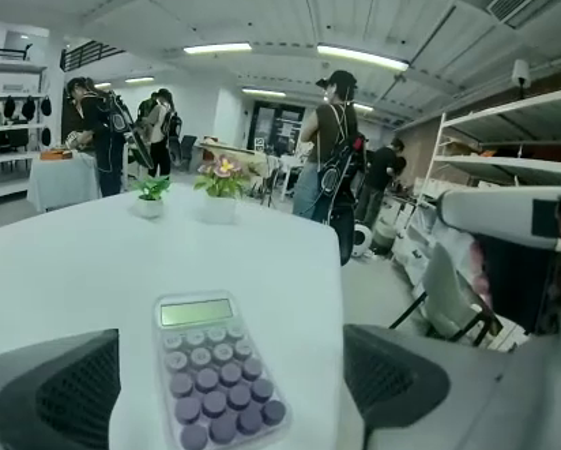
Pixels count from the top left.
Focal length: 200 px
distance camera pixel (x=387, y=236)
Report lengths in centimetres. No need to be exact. 285 centimetres
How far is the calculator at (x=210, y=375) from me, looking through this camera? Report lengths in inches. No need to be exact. 5 inches
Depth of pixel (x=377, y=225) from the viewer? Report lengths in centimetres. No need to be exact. 301 centimetres
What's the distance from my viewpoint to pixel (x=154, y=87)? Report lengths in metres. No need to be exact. 4.28 metres
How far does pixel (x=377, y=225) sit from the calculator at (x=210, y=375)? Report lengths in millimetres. 3243 millimetres
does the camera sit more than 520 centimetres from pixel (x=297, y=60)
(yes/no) no
